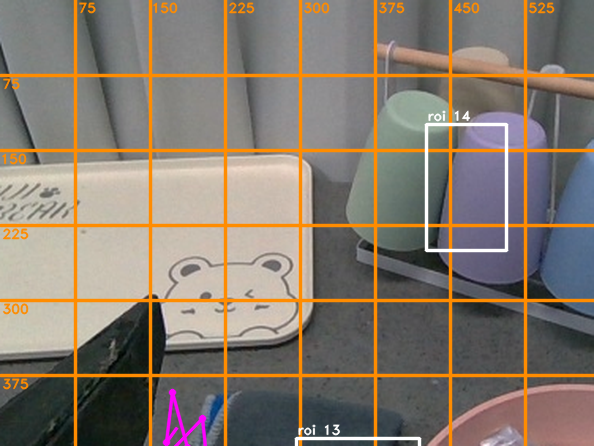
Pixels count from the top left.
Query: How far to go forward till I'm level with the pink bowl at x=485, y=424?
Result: Approximately 128 mm.
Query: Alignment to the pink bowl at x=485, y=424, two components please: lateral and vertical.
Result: Right: 55 mm and down: 192 mm.
